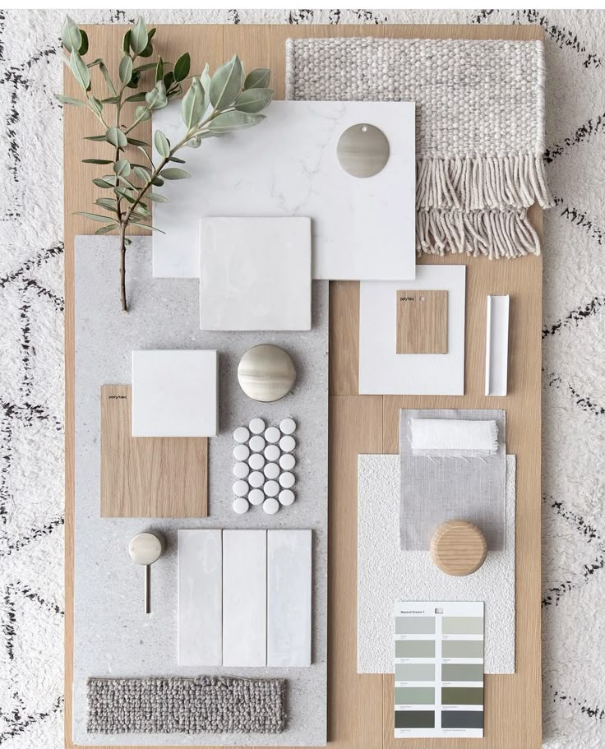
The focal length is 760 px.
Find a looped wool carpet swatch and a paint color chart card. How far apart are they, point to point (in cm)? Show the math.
Looped wool carpet swatch: at (449, 129), depth ≈ 88.1 cm
Paint color chart card: at (437, 670), depth ≈ 90.4 cm
Gap in the image plane ≈ 63.4 cm
Depth gap = 90.4 − 88.1 = 2.3 cm
Straight-line distance = √(gap in the image plane² + depth gap²) = √(63.4² + 2.3²) = 63.4 cm
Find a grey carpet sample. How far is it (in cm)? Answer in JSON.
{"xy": [186, 706], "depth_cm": 88.9}
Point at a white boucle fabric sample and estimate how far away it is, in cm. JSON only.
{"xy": [422, 573], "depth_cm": 90.7}
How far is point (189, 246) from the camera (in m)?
0.88
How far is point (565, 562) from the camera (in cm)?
93.2
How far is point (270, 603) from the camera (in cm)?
89.0
